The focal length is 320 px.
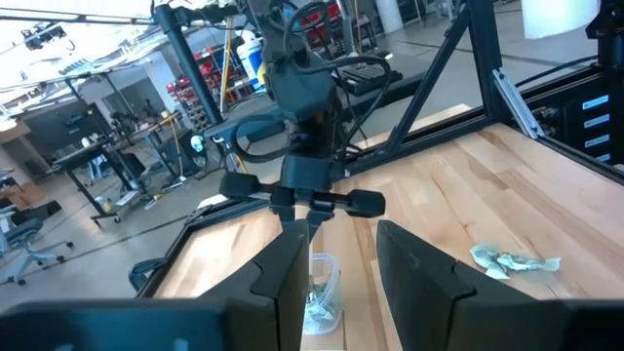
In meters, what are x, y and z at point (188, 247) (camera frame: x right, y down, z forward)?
(-0.275, 0.149, 0.686)

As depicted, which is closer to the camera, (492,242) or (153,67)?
(492,242)

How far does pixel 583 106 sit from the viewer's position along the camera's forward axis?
60.9cm

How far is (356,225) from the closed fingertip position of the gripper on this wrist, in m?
0.416

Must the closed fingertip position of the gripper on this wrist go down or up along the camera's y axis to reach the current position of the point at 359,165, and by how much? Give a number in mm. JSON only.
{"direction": "up", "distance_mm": 47}

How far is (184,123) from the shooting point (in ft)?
12.951

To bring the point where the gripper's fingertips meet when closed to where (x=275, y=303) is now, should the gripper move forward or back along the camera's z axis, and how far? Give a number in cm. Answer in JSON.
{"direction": "back", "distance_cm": 5.3}

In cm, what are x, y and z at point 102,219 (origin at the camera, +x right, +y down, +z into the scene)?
(-283.2, 55.2, 418.4)

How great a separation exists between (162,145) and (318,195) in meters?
4.115

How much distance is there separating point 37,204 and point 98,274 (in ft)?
7.636

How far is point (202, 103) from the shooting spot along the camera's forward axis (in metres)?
1.019

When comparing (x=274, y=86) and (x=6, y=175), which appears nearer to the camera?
(x=274, y=86)

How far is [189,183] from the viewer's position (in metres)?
4.130

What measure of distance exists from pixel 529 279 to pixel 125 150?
463.9 cm

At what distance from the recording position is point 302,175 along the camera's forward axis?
0.324m

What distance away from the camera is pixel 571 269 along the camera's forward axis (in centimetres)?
30.9

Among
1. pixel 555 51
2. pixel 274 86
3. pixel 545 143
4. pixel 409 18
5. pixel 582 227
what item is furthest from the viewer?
pixel 409 18

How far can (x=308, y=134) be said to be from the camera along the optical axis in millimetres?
350

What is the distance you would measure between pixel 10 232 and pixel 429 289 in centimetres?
473.0

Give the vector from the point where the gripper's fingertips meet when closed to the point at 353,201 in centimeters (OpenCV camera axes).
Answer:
(3.3, 0.6, 24.3)

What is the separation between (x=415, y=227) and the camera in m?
0.455

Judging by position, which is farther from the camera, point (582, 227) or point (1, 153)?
point (1, 153)

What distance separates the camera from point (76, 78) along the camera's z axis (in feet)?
12.818

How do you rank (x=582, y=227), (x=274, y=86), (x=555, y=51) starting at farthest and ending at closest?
(x=555, y=51)
(x=582, y=227)
(x=274, y=86)

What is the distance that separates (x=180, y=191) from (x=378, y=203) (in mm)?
4046

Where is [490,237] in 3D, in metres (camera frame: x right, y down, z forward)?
(0.216, 0.072, 0.385)

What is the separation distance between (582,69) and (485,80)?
222 mm
